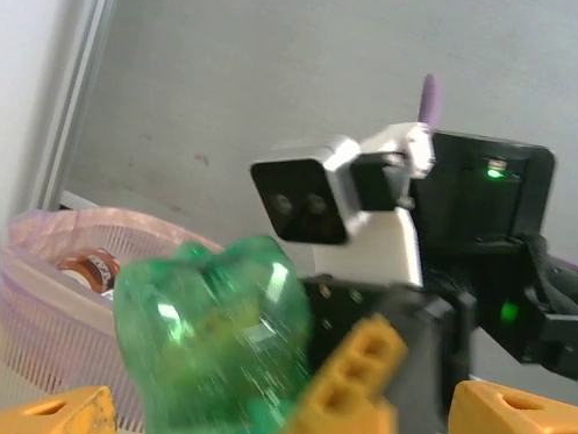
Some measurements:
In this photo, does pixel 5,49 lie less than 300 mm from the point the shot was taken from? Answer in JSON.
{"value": false}
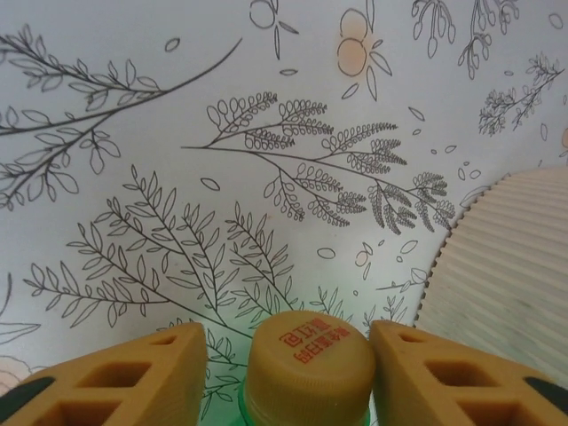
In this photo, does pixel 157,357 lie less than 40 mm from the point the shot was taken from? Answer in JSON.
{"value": false}
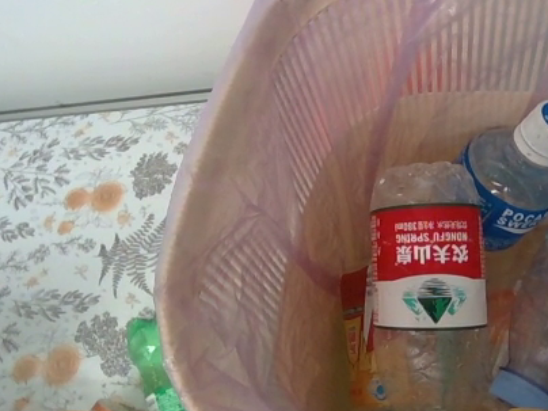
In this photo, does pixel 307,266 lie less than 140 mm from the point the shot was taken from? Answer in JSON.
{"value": false}
